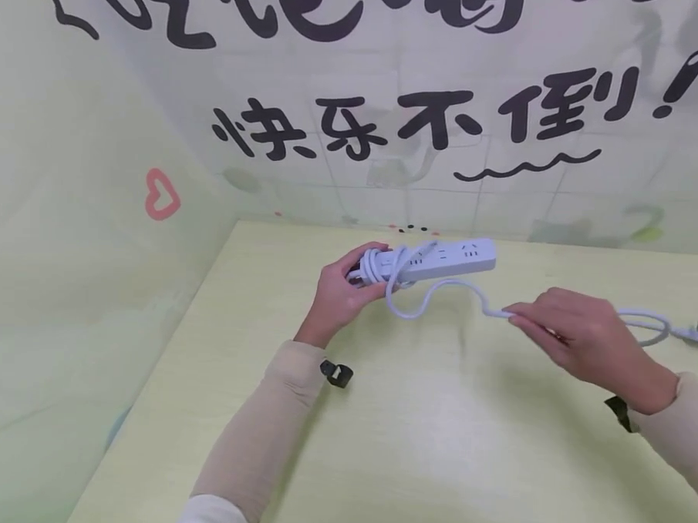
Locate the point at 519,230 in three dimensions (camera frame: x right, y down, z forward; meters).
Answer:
(0.307, -0.062, 0.630)

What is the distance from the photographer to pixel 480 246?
458 mm

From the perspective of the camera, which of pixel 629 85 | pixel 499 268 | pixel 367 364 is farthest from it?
pixel 499 268

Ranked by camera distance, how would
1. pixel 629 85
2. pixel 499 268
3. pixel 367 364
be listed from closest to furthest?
pixel 629 85, pixel 367 364, pixel 499 268

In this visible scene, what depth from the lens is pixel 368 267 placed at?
475mm

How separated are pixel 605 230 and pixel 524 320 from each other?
382mm

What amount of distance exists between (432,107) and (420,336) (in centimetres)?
37.0

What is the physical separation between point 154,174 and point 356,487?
0.552 metres

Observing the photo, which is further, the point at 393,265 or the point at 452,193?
the point at 452,193

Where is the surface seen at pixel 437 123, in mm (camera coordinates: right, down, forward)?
(118, -203, 476)

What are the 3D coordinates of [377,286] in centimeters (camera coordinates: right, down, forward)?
(3.6, 3.4, 46.0)

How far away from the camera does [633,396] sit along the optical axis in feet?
0.956

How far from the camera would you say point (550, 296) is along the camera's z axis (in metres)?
0.344

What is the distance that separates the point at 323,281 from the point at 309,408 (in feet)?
0.552

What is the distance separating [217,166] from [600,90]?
1.895 ft

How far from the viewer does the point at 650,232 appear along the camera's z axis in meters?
0.568

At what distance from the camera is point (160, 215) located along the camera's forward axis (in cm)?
58.5

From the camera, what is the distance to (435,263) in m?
0.459

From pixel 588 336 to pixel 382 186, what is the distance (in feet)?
1.347

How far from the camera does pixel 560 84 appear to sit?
392 mm

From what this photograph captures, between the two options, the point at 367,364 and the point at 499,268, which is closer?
the point at 367,364

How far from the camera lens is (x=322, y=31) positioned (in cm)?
40.0
